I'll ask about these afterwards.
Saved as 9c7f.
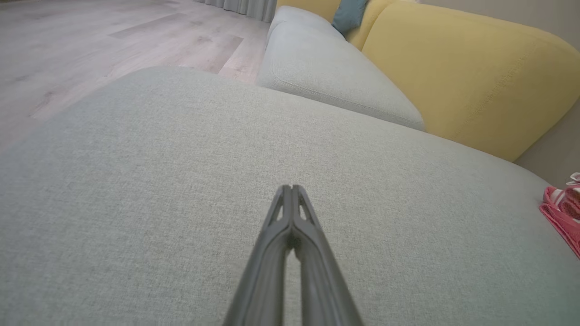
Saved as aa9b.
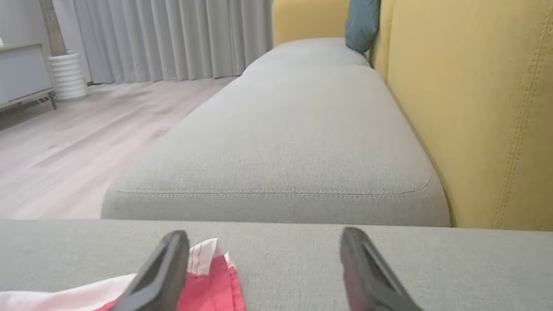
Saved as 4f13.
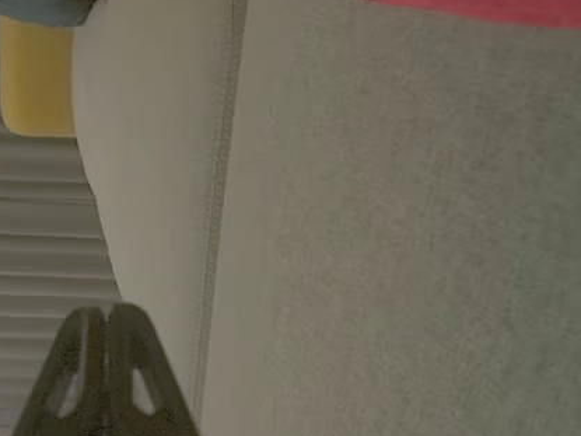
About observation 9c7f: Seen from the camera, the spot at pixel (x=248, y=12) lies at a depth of three hundred fifteen centimetres.
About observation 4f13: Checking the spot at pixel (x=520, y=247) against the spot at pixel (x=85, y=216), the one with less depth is the spot at pixel (x=520, y=247).
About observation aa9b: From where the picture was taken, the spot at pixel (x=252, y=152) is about sixty-four centimetres away.
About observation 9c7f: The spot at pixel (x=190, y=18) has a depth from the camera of two hundred sixteen centimetres.
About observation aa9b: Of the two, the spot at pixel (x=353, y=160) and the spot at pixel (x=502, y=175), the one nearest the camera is the spot at pixel (x=502, y=175).
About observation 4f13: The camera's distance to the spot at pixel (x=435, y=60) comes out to twenty-two centimetres.
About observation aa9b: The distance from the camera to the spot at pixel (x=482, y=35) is fifty-two centimetres.
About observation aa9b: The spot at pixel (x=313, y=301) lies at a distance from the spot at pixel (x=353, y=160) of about thirty-six centimetres.
